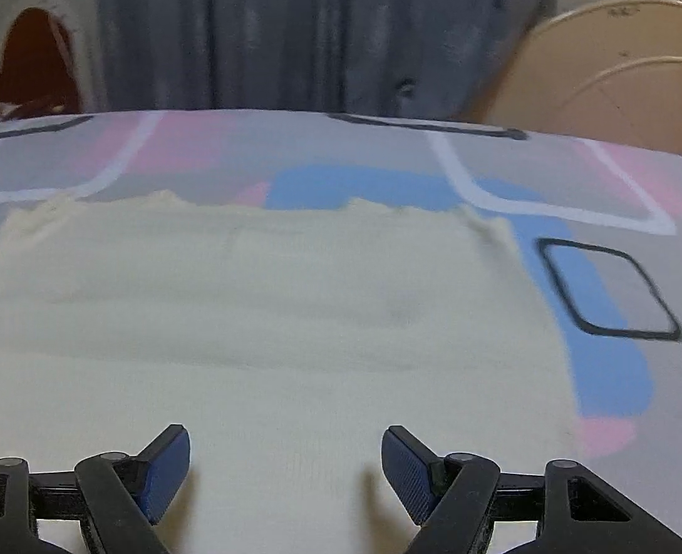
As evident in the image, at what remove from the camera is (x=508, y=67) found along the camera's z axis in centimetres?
123.3

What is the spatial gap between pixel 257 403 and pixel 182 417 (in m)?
0.035

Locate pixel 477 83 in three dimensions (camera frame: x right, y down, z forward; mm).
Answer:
(394, -547, 1215)

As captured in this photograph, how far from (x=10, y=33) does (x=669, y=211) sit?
5.850 feet

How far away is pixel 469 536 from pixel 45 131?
0.640 meters

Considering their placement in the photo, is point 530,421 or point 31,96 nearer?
point 530,421

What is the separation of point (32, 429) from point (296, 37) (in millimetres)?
1291

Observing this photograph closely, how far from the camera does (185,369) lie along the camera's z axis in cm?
21.9

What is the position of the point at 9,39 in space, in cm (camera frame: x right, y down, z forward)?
(-107.2, -84.7, 115.0)

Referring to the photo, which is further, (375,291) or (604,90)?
(604,90)

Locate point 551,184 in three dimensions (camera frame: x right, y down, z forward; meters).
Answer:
(0.216, -0.096, 0.442)

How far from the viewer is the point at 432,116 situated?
127.0cm

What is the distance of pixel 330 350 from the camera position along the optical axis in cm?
23.5

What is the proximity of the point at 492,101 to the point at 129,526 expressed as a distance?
1.440m

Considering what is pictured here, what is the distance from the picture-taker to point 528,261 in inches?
13.04

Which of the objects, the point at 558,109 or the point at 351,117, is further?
the point at 558,109

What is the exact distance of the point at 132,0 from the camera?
43.23 inches

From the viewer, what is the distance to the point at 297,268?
289mm

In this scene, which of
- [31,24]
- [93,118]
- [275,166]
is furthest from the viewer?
[31,24]

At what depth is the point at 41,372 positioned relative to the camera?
0.678 feet

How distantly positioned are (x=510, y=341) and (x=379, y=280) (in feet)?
0.283

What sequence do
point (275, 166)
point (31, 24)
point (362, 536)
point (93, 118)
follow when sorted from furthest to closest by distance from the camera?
point (31, 24) → point (93, 118) → point (275, 166) → point (362, 536)

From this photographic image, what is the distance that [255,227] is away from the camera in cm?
33.0
